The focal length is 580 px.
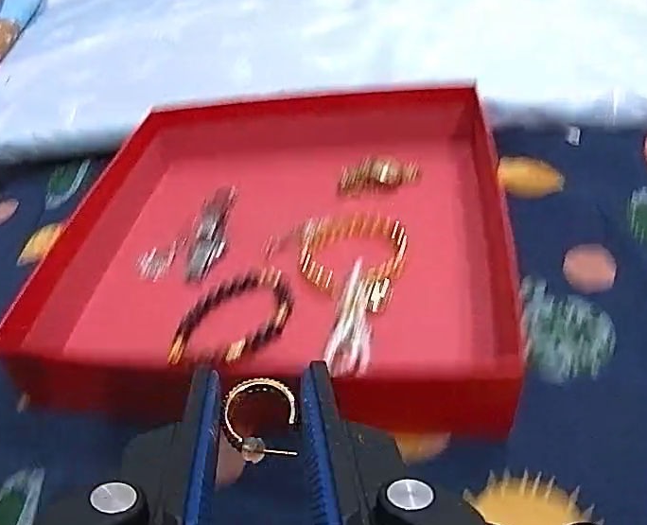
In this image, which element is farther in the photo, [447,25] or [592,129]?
[447,25]

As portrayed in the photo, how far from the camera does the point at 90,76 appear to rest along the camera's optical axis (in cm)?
51.8

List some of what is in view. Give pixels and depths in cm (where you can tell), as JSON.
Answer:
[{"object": "dark bead bracelet", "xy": [236, 316]}, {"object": "gold bracelet", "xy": [354, 250]}, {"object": "red tray", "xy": [70, 377], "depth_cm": 24.8}]

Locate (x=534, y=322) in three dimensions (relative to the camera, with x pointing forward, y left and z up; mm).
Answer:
(279, -106, -30)

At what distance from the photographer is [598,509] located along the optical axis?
0.201m

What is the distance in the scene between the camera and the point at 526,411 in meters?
0.241

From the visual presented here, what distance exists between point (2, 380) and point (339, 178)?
249 millimetres

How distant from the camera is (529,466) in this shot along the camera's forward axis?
0.727ft

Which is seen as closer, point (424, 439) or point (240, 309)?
point (424, 439)

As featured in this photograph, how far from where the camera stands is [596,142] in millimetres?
373

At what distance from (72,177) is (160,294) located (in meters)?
0.193

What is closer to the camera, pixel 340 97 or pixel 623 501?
pixel 623 501

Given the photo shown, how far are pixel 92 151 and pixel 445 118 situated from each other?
286 millimetres

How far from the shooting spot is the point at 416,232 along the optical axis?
0.343m

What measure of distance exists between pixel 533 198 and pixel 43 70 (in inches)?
19.86

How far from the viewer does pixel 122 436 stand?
25.9 centimetres

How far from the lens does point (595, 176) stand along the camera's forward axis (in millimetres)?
354

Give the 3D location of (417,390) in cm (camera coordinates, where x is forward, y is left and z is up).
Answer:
(21.5, -3.6, -4.8)
